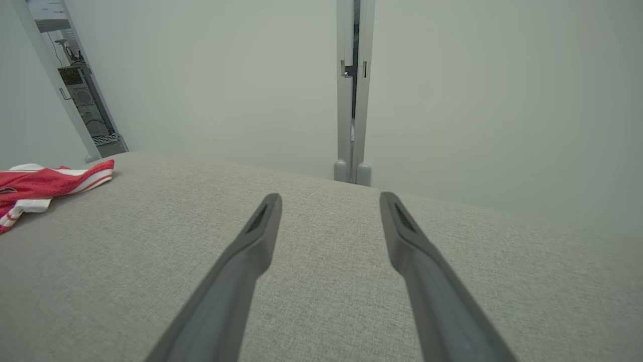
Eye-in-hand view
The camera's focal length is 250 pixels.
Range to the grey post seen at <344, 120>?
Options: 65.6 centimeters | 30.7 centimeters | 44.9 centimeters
65.6 centimeters
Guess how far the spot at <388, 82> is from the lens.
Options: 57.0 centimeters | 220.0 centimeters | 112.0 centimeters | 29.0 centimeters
57.0 centimeters
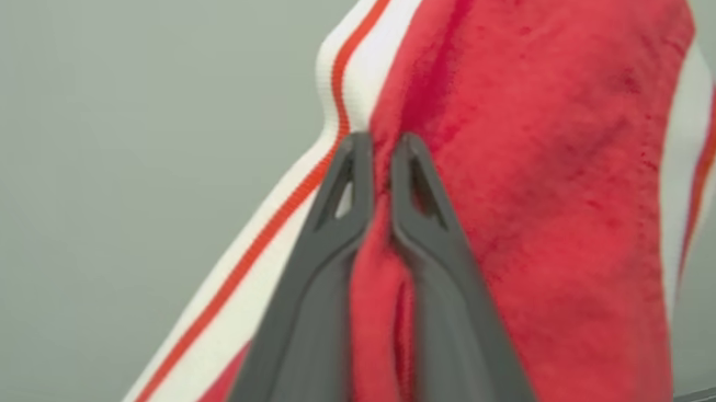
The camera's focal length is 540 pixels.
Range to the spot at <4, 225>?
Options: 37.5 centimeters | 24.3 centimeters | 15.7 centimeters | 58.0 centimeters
58.0 centimeters
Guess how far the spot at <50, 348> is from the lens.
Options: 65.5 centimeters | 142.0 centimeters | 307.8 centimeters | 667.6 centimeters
65.5 centimeters
